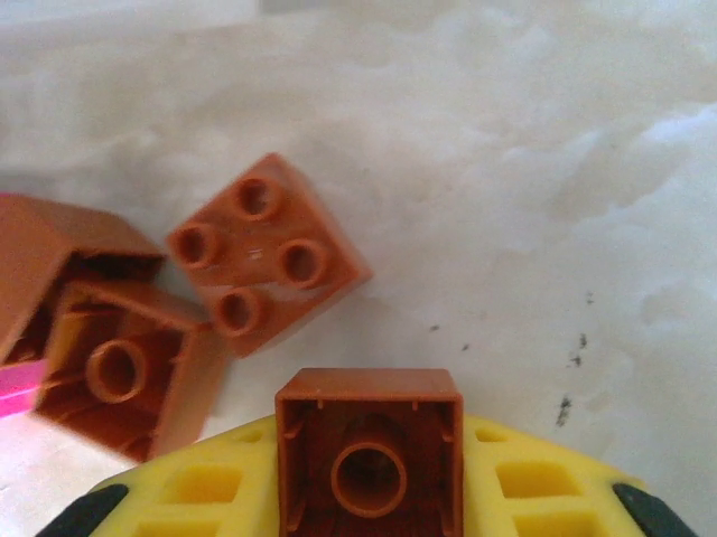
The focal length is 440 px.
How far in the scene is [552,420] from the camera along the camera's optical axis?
9.7 cm

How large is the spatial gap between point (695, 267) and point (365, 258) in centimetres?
7.1

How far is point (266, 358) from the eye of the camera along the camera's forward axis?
0.110 m

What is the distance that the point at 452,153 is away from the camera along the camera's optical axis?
0.334 feet

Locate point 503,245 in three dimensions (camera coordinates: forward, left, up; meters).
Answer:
(0.099, -0.033, 0.006)

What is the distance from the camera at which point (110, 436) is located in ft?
0.305

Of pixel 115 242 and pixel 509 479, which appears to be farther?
pixel 115 242

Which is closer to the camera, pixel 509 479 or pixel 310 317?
pixel 509 479

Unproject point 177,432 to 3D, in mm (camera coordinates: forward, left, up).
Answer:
(96, 40, -35)

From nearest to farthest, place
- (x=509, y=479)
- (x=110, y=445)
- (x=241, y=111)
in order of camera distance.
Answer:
(x=509, y=479) < (x=110, y=445) < (x=241, y=111)

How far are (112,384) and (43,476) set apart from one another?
54mm

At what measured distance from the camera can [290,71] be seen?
11.0cm

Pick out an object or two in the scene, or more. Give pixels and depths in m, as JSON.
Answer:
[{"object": "bench", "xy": [561, 167], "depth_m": 0.097}]

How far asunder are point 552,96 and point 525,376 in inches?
2.48

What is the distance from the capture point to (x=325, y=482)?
0.262ft

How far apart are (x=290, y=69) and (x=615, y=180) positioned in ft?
0.264

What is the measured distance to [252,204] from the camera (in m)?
0.090

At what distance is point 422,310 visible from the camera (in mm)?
102
